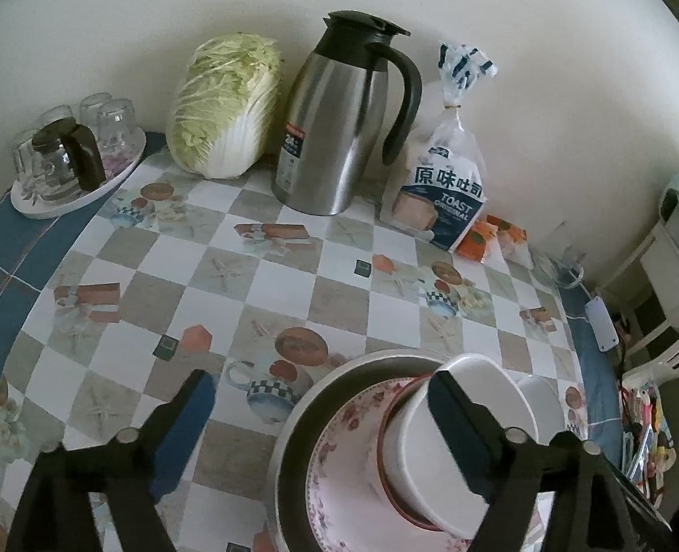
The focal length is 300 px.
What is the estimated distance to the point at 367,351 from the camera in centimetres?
31.1

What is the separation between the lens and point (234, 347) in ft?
0.89

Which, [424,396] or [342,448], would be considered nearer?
[424,396]

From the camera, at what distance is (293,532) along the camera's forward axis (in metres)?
0.14

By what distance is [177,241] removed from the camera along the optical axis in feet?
1.06

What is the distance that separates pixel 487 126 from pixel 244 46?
37.9 cm

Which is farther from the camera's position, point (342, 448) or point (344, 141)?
point (344, 141)

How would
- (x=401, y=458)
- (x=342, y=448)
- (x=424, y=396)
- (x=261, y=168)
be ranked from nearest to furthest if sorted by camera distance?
(x=401, y=458) → (x=424, y=396) → (x=342, y=448) → (x=261, y=168)

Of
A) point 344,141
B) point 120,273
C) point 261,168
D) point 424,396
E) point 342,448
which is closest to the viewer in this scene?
point 424,396

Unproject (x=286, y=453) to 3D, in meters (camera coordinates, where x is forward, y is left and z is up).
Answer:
(0.174, 0.034, -0.118)

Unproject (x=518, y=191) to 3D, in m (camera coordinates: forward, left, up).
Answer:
(0.483, -0.341, 0.163)

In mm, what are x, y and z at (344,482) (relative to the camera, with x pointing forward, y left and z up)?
(194, -7, -159)

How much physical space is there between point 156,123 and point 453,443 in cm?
62.2

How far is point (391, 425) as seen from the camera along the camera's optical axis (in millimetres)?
159

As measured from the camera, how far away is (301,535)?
140 millimetres

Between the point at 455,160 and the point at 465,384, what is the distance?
0.937 ft

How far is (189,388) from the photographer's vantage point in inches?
3.44

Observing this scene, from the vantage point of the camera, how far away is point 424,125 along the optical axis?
1.257 ft

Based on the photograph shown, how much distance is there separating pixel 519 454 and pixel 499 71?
494 mm

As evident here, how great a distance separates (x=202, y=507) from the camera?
0.566ft

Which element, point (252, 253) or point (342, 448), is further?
point (252, 253)

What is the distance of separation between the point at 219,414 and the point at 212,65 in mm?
371

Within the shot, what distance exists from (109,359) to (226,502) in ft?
0.56
